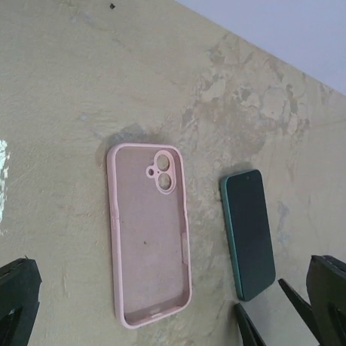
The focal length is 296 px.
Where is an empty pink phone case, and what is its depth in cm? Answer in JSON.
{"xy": [150, 233], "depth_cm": 26.6}
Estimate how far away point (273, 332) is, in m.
0.37
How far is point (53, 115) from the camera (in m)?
0.22
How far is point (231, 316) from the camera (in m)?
0.33
